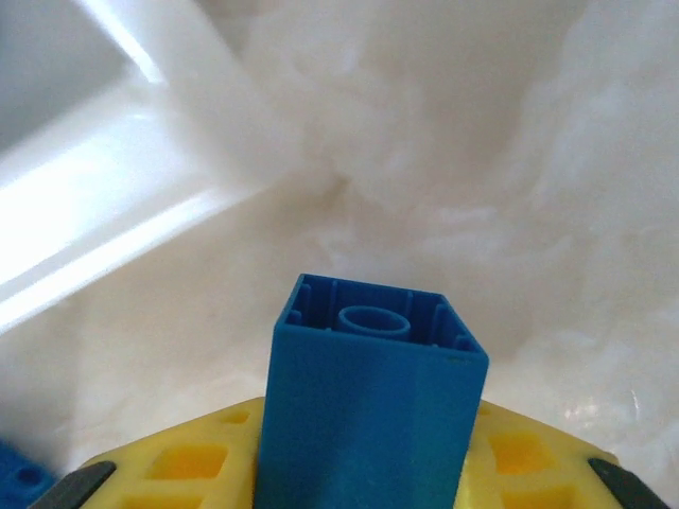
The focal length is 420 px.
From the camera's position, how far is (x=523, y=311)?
104mm

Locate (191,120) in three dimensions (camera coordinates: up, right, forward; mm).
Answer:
(20, -22, 61)

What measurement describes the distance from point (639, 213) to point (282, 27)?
0.311 feet

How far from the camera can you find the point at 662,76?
0.301 feet

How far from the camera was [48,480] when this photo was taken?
122 mm

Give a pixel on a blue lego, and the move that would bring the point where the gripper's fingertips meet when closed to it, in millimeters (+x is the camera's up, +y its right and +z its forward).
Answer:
(371,393), offset (15, 4, -31)

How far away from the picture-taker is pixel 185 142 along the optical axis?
0.210 feet

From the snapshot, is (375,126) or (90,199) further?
(375,126)

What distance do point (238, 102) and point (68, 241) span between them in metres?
0.051

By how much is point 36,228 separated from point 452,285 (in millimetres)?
88

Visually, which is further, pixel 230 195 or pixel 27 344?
pixel 27 344

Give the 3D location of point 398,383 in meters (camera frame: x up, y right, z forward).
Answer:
(-0.018, 0.009, 0.062)

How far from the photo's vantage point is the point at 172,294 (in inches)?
4.44

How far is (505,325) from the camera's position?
105 millimetres

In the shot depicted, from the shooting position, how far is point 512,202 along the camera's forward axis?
10.0 cm

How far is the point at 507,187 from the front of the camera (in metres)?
0.099

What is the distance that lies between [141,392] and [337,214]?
3.01 inches

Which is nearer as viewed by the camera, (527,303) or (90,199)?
(90,199)
